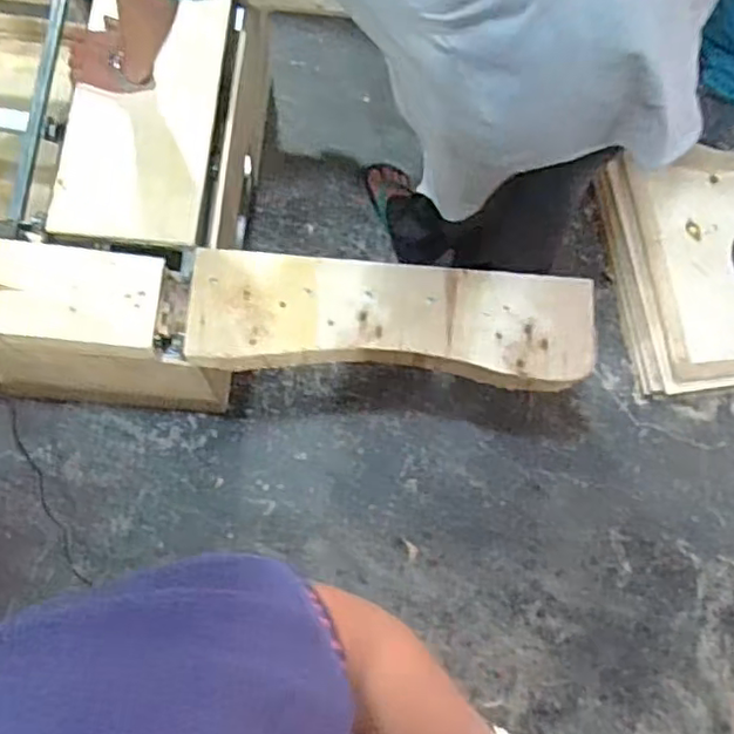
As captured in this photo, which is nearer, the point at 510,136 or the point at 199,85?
the point at 510,136

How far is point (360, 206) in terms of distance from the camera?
4.803ft

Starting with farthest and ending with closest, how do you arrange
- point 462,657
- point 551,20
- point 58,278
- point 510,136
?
point 462,657 → point 58,278 → point 510,136 → point 551,20

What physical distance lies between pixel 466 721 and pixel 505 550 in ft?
3.01

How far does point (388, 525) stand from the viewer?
1.34m

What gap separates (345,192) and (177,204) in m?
0.53

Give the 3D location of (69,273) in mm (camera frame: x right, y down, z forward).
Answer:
(-407, -128, 977)

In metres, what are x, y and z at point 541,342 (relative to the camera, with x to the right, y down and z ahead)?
(0.253, -0.035, 1.030)

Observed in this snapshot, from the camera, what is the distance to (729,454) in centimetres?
140.2

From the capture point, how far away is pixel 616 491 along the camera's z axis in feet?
4.53

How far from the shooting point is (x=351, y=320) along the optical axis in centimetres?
101.0

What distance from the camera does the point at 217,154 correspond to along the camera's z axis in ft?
3.57

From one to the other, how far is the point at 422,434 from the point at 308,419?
22.4 centimetres

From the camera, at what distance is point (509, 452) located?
138.1cm

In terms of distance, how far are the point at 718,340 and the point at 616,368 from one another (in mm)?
219

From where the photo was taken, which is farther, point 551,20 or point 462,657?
point 462,657

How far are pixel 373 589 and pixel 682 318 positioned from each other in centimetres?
82.2

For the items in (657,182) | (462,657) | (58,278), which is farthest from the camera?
(657,182)

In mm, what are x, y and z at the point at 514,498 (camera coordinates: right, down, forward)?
(285, 255, 1367)

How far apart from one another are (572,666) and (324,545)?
50.3cm

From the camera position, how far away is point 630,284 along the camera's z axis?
146.6cm

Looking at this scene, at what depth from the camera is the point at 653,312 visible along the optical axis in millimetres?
1439

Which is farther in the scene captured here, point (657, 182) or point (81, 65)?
point (657, 182)
